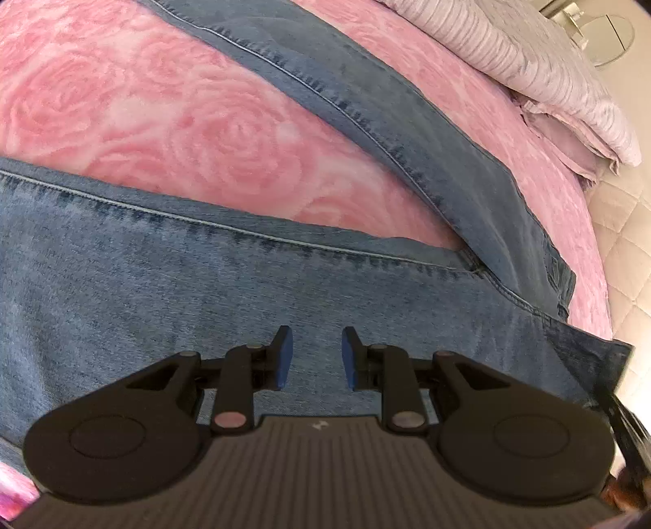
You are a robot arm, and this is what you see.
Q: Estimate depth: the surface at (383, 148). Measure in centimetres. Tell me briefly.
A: The surface at (383, 148) is at a depth of 27.4 cm.
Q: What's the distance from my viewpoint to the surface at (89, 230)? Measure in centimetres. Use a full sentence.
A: From the viewpoint of this photo, the surface at (89, 230) is 14.1 cm away.
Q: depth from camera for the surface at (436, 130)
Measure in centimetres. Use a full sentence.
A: In this image, the depth of the surface at (436, 130) is roughly 35.3 cm.
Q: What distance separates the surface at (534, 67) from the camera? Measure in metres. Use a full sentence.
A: Relative to the camera, the surface at (534, 67) sits at a depth of 0.469 m.
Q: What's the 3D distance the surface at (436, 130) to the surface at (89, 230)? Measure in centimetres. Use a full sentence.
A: The surface at (436, 130) and the surface at (89, 230) are 38.6 cm apart.
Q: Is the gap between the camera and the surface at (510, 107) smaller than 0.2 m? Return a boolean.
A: False
